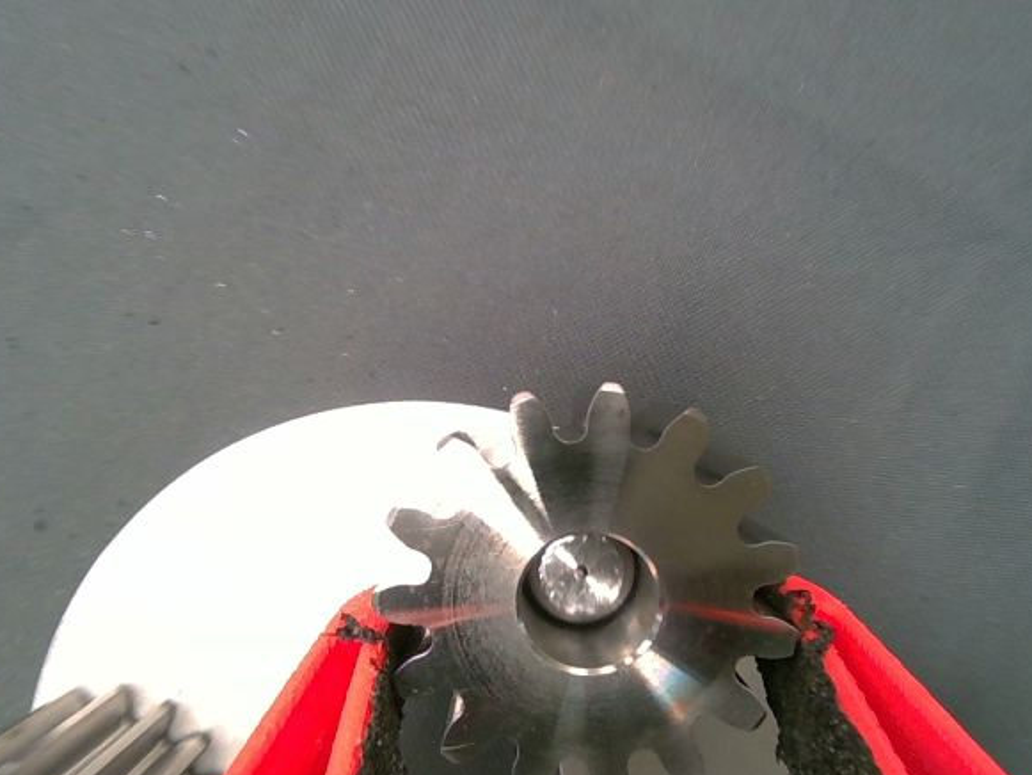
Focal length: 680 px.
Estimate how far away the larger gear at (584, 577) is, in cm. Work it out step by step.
Real size: about 4.2 cm
Opposite edges: (526, 394), (638, 747)
Size in pixels = sqrt((638 - 526)^2 + (747 - 394)^2) = 370 px
Distance from the camera = focal length * real size / size in pixels = 680 * 4.2 / 370 = 7.7 cm
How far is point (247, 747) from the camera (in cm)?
6.3
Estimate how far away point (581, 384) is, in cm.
12.1
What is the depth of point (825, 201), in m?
0.117
